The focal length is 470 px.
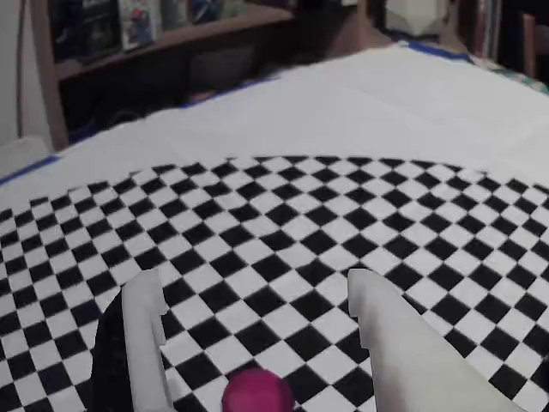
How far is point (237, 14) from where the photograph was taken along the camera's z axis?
1.02 meters

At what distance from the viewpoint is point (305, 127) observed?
1.540ft

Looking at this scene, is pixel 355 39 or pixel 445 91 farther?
pixel 355 39

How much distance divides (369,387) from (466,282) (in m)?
0.10

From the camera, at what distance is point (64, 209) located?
361 mm

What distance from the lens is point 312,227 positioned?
34.1 centimetres

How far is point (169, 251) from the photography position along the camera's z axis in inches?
12.58

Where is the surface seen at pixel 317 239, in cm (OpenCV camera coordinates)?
(0.6, 2.6, 32.9)

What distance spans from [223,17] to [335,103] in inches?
24.65

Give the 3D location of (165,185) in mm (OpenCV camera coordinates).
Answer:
(-123, -14, 388)

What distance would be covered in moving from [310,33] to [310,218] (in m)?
1.06

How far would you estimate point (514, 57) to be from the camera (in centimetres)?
116.9

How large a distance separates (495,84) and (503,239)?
346 mm

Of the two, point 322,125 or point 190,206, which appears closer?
point 190,206

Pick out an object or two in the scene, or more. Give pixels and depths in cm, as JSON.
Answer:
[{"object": "ball", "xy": [257, 392], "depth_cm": 19.6}]

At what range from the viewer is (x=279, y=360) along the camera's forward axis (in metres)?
0.25

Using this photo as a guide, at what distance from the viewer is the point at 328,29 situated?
4.085 ft

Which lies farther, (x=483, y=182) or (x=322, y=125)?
(x=322, y=125)
